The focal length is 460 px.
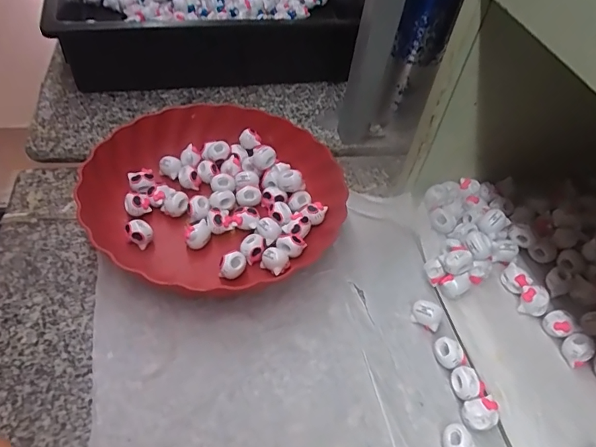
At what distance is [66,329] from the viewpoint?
1.205 feet

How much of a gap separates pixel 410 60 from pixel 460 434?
39.7cm

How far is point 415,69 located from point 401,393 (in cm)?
36.6

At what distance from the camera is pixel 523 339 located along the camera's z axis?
15.67 inches

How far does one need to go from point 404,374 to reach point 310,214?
17.1 centimetres

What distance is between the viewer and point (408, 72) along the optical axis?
55.3 cm

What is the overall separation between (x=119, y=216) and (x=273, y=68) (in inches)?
12.67

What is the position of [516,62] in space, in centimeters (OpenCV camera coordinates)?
(19.4, -14.2, 41.7)

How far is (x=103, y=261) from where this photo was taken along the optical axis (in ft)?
1.362

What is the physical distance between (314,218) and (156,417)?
227 millimetres

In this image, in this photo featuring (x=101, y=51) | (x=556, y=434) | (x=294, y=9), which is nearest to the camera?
(x=556, y=434)

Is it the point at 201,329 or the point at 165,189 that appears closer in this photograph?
the point at 201,329

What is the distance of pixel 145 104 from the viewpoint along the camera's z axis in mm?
590

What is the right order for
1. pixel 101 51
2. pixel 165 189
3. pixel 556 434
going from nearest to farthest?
pixel 556 434, pixel 165 189, pixel 101 51

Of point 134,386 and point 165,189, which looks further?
point 165,189

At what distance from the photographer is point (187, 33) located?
1.845ft

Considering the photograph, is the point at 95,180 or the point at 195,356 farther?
the point at 95,180

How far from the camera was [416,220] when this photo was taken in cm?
47.4

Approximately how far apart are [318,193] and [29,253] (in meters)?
0.282

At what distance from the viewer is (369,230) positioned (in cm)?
48.0

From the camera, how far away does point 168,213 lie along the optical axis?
0.459m

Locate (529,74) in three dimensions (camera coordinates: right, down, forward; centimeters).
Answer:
(21.3, -13.7, 43.5)

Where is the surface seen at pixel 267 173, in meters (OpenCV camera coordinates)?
(-0.033, -0.053, 0.490)
